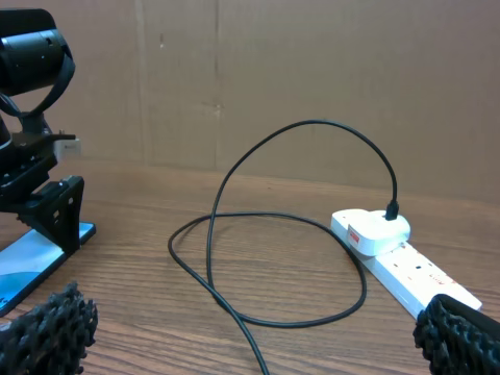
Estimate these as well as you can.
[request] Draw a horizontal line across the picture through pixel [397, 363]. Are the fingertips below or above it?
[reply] In the picture, the fingertips are above pixel [397, 363].
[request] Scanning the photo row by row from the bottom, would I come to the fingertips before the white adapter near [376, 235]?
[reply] Yes.
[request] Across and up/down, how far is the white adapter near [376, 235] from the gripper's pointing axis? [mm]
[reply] The gripper should go 126 millimetres right and 138 millimetres down.
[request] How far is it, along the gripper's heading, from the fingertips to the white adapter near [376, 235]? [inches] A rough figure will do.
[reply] 10 inches in the pointing direction.
